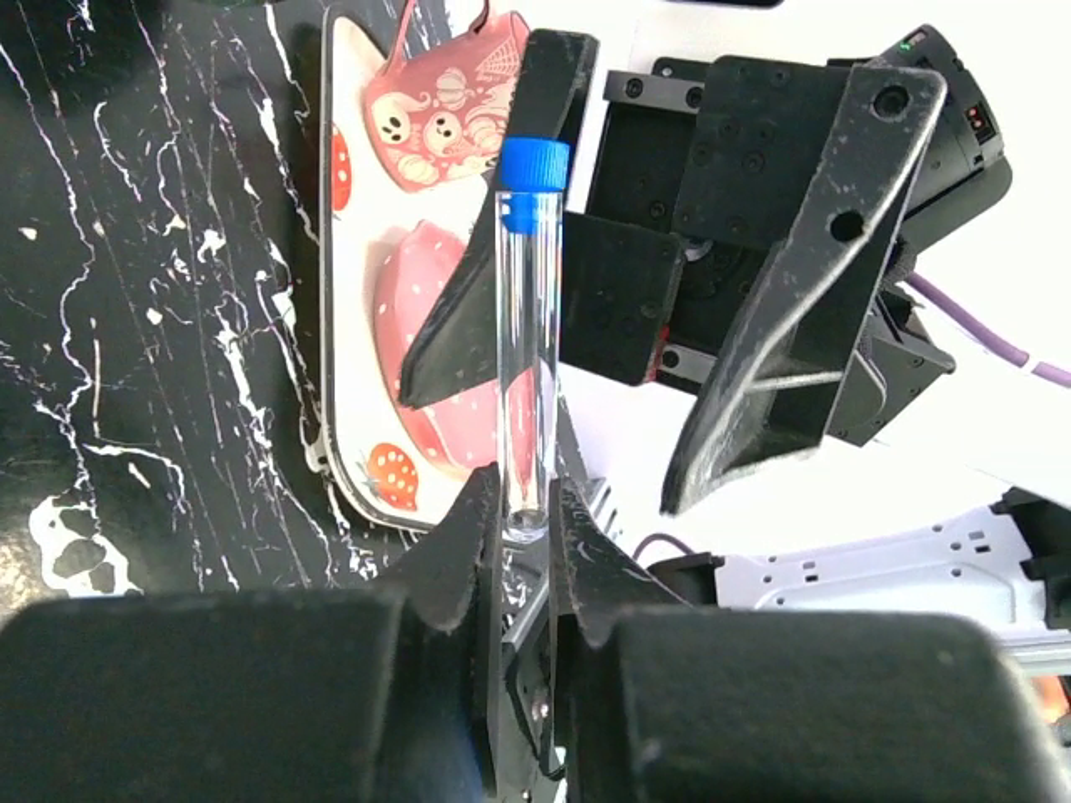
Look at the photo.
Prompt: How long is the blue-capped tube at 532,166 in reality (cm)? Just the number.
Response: 8.4

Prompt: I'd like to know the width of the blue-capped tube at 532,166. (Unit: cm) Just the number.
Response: 1.2

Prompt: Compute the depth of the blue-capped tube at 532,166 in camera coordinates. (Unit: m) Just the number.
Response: 0.119

